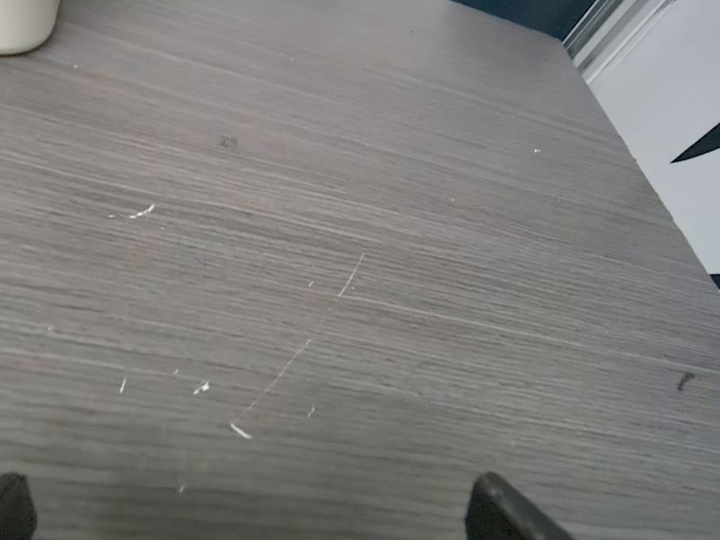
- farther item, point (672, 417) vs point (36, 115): point (672, 417)
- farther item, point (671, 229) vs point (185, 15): point (671, 229)
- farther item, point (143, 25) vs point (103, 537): point (143, 25)
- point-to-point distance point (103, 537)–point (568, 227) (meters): 0.281
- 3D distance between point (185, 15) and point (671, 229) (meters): 0.344
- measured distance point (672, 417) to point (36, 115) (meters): 0.315
